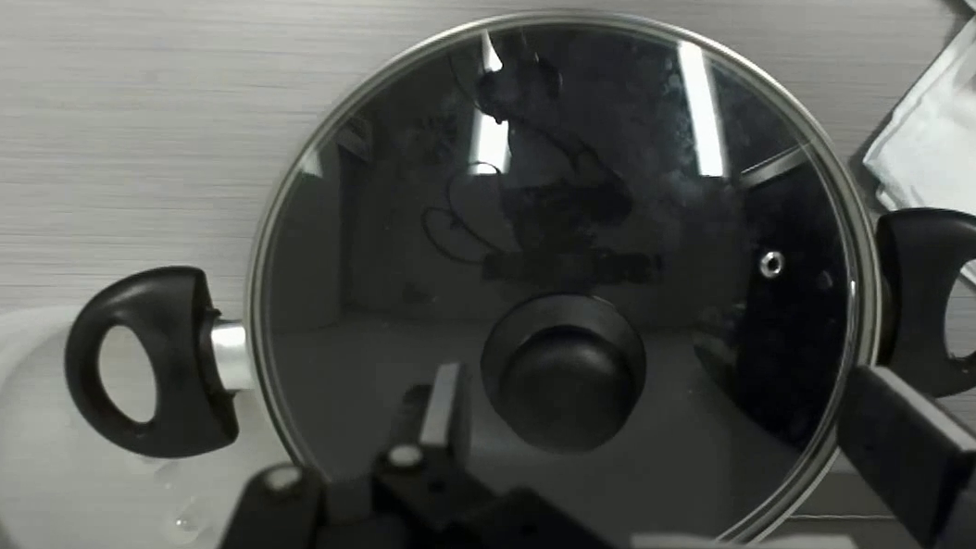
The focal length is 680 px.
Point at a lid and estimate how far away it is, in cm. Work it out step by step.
Location: (567, 219)
Opposite edges: (275, 200), (872, 335)
Size in pixels = √((872 − 275)² + (335 − 200)²) = 612 px
Physical size ≈ 22.8 cm
Distance = focal length × physical size / size in pixels = 680 × 22.8 / 612 = 25.3 cm
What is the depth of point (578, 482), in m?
0.27
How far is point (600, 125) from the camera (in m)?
0.24
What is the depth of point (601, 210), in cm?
24.2
